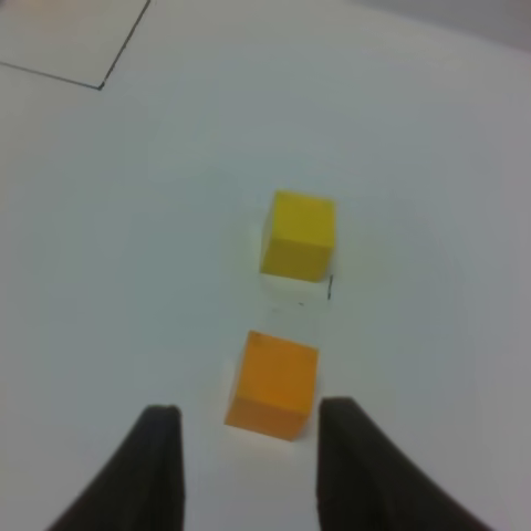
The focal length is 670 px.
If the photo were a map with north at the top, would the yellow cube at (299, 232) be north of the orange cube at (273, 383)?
yes

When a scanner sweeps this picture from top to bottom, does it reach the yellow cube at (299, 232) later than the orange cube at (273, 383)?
no

